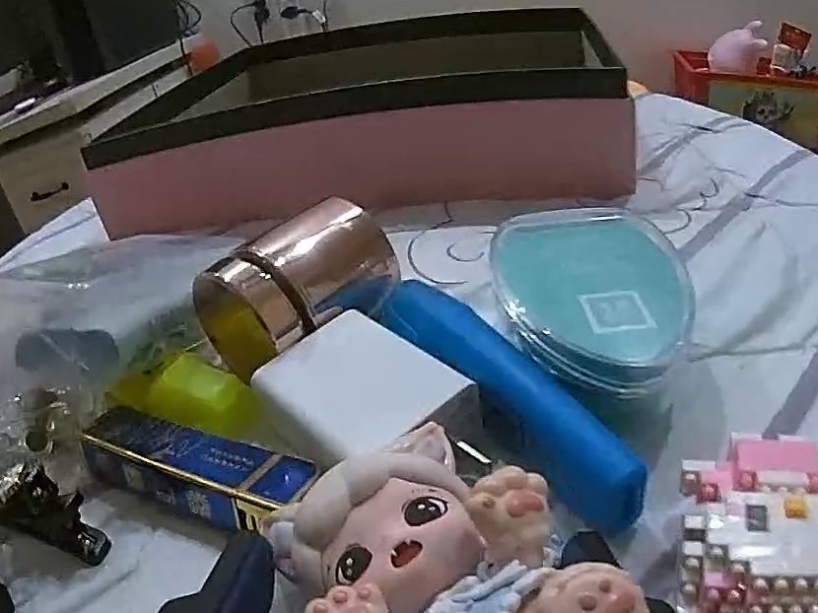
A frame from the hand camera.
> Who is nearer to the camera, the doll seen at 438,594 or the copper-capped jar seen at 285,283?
the doll
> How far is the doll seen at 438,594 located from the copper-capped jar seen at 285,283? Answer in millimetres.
108 mm
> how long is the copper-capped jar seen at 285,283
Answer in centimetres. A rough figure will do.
6 cm
